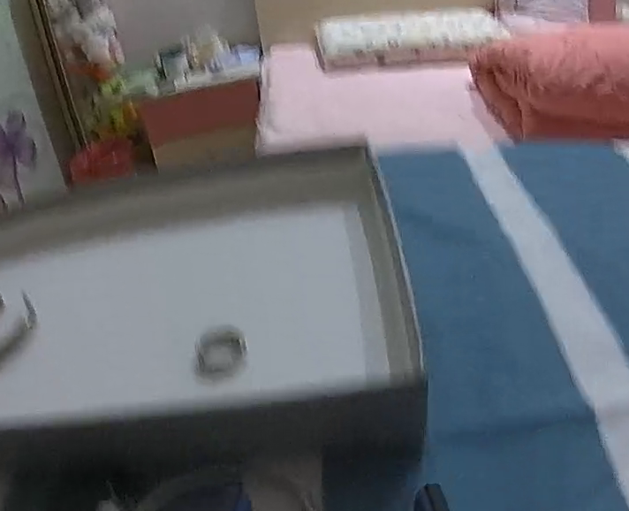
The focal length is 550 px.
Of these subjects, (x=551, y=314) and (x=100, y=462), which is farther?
(x=551, y=314)

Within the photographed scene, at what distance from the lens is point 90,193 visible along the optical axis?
344mm

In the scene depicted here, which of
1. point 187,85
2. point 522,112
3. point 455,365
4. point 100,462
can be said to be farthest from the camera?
point 187,85

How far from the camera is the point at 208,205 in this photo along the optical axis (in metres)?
0.340

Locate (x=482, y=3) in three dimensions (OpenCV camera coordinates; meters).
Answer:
(0.648, -1.043, 1.956)

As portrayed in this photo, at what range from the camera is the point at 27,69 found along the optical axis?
1849 mm

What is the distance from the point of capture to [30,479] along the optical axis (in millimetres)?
183

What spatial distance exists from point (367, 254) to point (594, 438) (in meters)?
0.150

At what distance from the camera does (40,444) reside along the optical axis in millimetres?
167

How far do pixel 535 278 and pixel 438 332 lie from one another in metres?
0.064

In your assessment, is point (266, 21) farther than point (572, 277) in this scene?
Yes

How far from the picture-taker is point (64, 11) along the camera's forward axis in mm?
1785

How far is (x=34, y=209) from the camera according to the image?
0.346 meters

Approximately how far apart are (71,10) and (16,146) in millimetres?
563

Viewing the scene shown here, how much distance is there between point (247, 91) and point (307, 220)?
1.674 meters

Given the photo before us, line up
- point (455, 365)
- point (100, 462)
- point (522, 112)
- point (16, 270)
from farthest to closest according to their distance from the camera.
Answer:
point (522, 112) → point (16, 270) → point (455, 365) → point (100, 462)

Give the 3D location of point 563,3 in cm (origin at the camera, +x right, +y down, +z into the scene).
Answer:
(94.4, -105.0, 183.0)

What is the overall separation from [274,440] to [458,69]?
1668 mm

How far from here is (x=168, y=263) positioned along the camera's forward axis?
30.7 centimetres

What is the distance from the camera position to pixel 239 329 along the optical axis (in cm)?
24.7

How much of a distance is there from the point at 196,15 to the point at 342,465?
7.198 feet

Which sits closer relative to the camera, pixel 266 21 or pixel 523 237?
pixel 523 237

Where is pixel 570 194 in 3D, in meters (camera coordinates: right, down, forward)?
(0.163, -0.046, 0.323)
